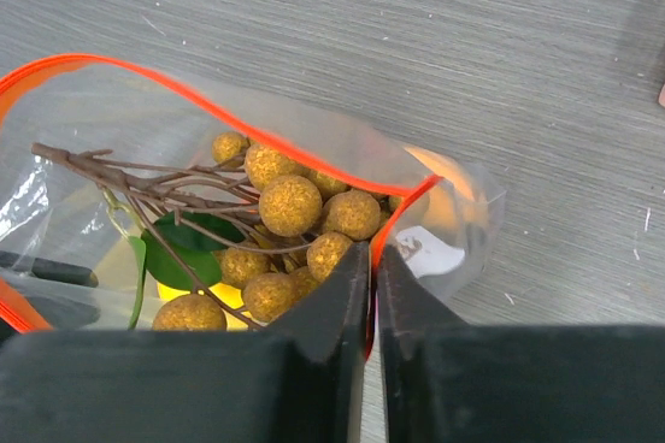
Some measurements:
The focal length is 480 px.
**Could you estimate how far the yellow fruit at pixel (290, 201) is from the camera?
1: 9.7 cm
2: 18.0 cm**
2

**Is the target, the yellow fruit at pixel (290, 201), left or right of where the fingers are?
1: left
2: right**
1

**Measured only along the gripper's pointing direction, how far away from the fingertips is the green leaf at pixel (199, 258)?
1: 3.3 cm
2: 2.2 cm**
2

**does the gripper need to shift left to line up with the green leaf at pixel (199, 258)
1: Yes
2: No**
1

